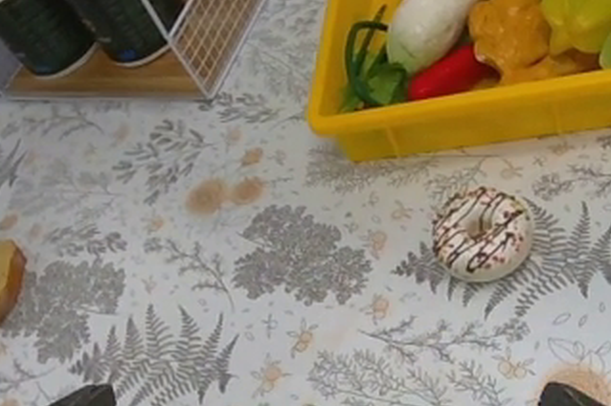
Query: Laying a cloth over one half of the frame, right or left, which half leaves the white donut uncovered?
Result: left
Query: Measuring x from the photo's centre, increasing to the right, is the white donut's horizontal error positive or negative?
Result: positive
